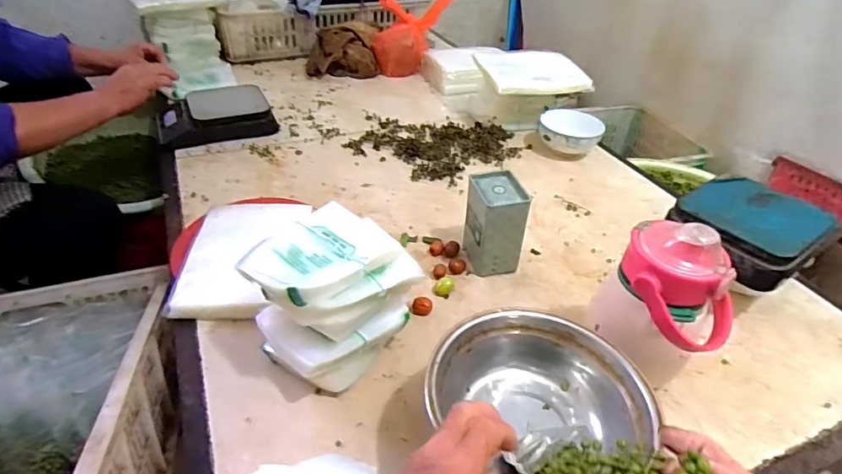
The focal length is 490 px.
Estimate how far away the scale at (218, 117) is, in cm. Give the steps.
Edges: (158, 124), (271, 107)
Real size: about 22.7 cm
Apparent size = sqrt((271 - 158)^2 + (124 - 107)^2) = 114 px
Depth = focal length * real size / apparent size = 490 * 22.7 / 114 = 97.6 cm
